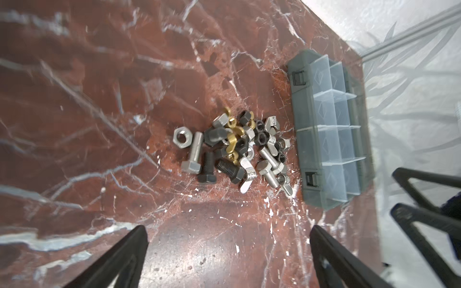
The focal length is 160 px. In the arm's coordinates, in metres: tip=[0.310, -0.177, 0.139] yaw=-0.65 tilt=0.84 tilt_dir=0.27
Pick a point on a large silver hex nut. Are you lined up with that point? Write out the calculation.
Large silver hex nut: at (180, 131)
Going straight down, the gripper lands at: (171, 202)
Error right in the picture ≈ 0.004 m
Error up in the picture ≈ 0.082 m
Picture right, in the arm's axes = (cos(yaw), sin(yaw)) = (cos(-0.65), sin(-0.65)) = (0.796, -0.605)
Picture up, in the arm's axes = (-sin(yaw), cos(yaw)) = (0.605, 0.796)
Move = error right × picture right + error up × picture up = 0.004 × (0.796, -0.605) + 0.082 × (0.605, 0.796) = (0.053, 0.063) m
New position = tip + move = (0.310, -0.177) + (0.053, 0.063) = (0.363, -0.114) m
Distance to move = √(0.053² + 0.063²) = 0.082 m
Lined up (within 0.02 m)? 0.082 ≥ 0.02, so no
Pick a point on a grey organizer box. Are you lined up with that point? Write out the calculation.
Grey organizer box: at (327, 153)
Going straight down, the gripper lands at: (171, 202)
Error right in the picture ≈ 0.319 m
Error up in the picture ≈ 0.071 m
Picture right, in the arm's axes = (cos(yaw), sin(yaw)) = (cos(-0.65), sin(-0.65)) = (0.796, -0.605)
Picture up, in the arm's axes = (-sin(yaw), cos(yaw)) = (0.605, 0.796)
Move = error right × picture right + error up × picture up = 0.319 × (0.796, -0.605) + 0.071 × (0.605, 0.796) = (0.297, -0.136) m
New position = tip + move = (0.310, -0.177) + (0.297, -0.136) = (0.607, -0.313) m
Distance to move = √(0.297² + (-0.136)²) = 0.327 m
Lined up (within 0.02 m)? 0.327 ≥ 0.02, so no
